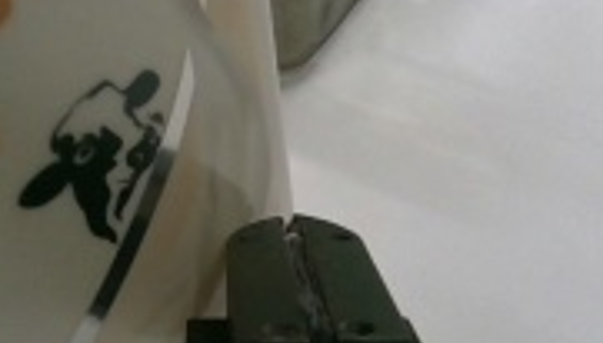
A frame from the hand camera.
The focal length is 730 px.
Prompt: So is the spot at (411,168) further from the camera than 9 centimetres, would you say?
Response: Yes.

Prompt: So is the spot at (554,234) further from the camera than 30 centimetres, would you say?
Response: No.

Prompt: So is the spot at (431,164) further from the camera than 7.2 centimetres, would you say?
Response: Yes.

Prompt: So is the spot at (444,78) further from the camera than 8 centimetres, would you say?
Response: Yes.

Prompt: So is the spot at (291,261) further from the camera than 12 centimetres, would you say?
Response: No.

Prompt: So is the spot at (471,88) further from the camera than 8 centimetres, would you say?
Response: Yes.

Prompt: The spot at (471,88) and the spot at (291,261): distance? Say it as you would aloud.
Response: Eleven centimetres.

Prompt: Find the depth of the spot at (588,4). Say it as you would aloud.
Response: Twenty-one centimetres.

